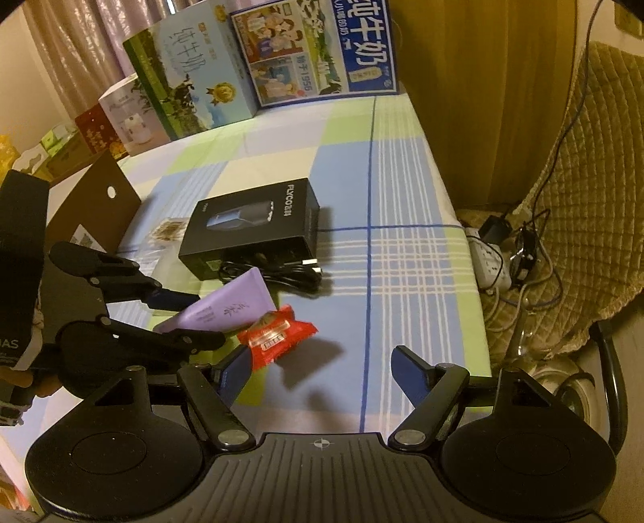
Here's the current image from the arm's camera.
1. Let me know how far beyond the point at column 359, row 147 the point at column 145, row 176 sits along the viewing direction.
10.8 cm
2. How far away does the brown cardboard box @ column 97, row 209 sit from the point where this was shot?
32.3 cm
3. Looking at this photo, what's the depth of the point at column 303, row 109?
49.6 cm
